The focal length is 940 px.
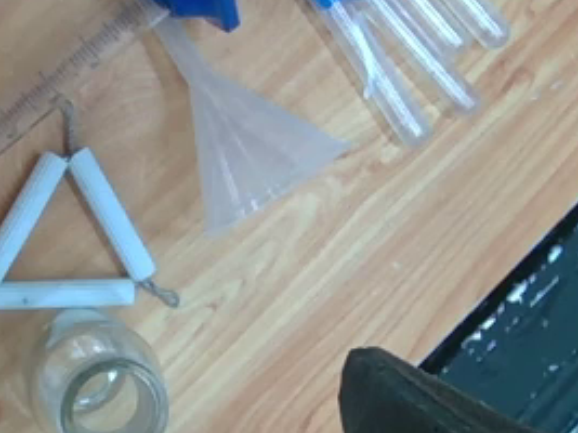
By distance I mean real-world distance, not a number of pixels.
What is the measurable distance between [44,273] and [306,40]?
139 mm

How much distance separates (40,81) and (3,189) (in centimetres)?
4.3

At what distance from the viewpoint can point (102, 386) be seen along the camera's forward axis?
11.22 inches

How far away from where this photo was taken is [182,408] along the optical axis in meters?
0.37

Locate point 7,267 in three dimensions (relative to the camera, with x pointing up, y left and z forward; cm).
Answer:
(-1.9, 10.3, 33.1)

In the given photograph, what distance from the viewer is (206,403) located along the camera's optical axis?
37.4 centimetres

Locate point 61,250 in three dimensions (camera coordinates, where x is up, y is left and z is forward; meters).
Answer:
(-0.013, 0.087, 0.349)

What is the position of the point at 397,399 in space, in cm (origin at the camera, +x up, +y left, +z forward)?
(-2.4, -1.3, 12.8)

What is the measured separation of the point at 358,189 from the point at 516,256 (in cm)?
7.7

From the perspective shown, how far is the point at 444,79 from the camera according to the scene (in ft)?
1.32

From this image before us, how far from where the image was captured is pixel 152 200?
362 mm

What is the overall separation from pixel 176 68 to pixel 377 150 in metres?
0.09

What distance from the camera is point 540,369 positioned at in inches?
16.87

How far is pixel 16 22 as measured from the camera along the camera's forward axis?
33.9 centimetres

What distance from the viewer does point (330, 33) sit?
0.39 metres

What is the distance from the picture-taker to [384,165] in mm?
398

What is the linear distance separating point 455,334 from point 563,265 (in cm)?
5.5

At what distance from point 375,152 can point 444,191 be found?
3.5 centimetres
